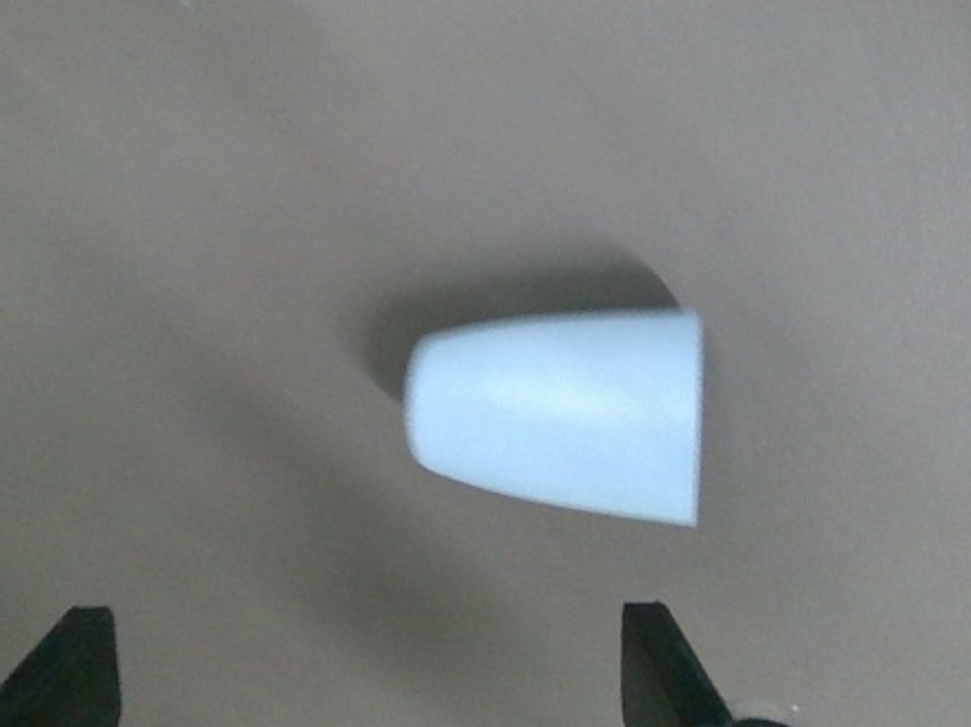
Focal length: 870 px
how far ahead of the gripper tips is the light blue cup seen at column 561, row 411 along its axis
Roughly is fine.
14 centimeters more.
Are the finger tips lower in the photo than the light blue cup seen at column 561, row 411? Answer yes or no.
Yes.
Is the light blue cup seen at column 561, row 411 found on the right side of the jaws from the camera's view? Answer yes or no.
yes
